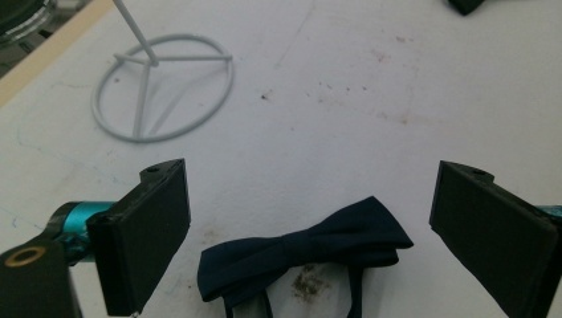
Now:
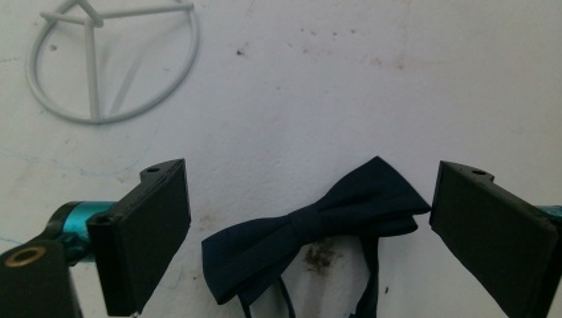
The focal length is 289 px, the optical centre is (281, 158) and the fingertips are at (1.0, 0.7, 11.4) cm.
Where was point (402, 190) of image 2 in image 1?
[390, 226]
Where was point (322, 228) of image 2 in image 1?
[311, 251]
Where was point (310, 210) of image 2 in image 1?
[303, 234]
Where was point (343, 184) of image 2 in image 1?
[337, 216]
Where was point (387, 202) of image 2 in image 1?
[375, 234]
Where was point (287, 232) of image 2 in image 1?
[277, 250]
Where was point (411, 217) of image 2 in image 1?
[394, 251]
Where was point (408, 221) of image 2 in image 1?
[392, 254]
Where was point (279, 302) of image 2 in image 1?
out of view
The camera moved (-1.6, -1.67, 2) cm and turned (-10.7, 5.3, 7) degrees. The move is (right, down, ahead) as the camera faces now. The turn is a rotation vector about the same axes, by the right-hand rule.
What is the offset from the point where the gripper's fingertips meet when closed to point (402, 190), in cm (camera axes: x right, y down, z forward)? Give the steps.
Match in image 1: (390, 226)
Lens distortion: small
Corrected for the turn = (390, 226) rotated by (10.7, -5.3, -7) degrees = (362, 158)
Shift in x = 362 - 402 = -40 px
Pixels from centre = 362 - 281 = 81 px
Depth = (focal length * move right - pixels from centre * move ahead) / shift = (289 * (-1.6) - 81 * 2) / (-40) = (-462.4 - 162) / (-40) = -624.4 / (-40) = 15.6 cm
Right of the camera = (x - centre x) * depth / focal length = (402 - 281) * 15.6 / 289 = 6.5 cm
Down from the camera = (y - centre y) * depth / focal length = (190 - 158) * 15.6 / 289 = 1.7 cm
From the fingertips = (right, down, depth) - fingertips = (6.5, 1.7, 15.6) - (1.0, 0.7, 11.4) = (5.5, 1.0, 4.2) cm
Would closing now pinch that exact spot? no
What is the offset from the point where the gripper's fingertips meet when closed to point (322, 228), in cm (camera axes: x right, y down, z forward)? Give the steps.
Match in image 1: (311, 251)
Lens distortion: small
Corrected for the turn = (311, 251) rotated by (10.7, -5.3, -7) degrees = (291, 191)
Shift in y = 191 - 228 = -37 px
Pixels from centre = 191 - 158 = 33 px
Depth = (focal length * move down - pixels from centre * move ahead) / shift = (289 * (-1.67) - 33 * 2) / (-37) = (-482.63 - 66) / (-37) = -548.63 / (-37) = 14.8 cm
Right of the camera = (x - centre x) * depth / focal length = (322 - 281) * 14.8 / 289 = 2.1 cm
Down from the camera = (y - centre y) * depth / focal length = (228 - 158) * 14.8 / 289 = 3.6 cm
From the fingertips = (right, down, depth) - fingertips = (2.1, 3.6, 14.8) - (1.0, 0.7, 11.4) = (1.1, 2.9, 3.4) cm
Would closing now pinch that exact spot? no
